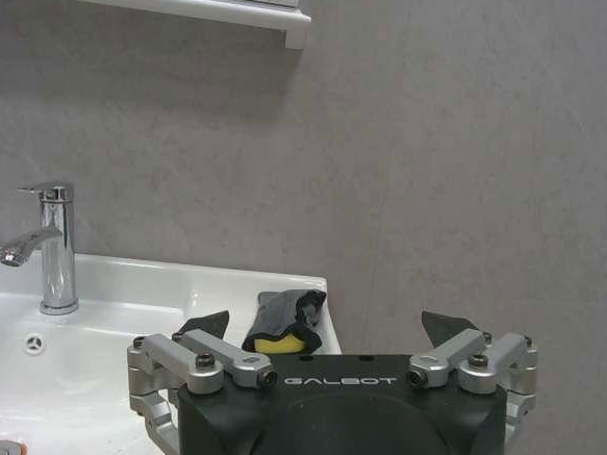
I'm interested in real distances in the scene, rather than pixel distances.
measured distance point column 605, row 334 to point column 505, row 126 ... 41.0 cm
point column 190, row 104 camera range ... 61.7 cm
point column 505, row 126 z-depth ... 63.6 cm
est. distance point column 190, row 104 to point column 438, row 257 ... 47.2 cm
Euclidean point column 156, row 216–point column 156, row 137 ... 12.2 cm
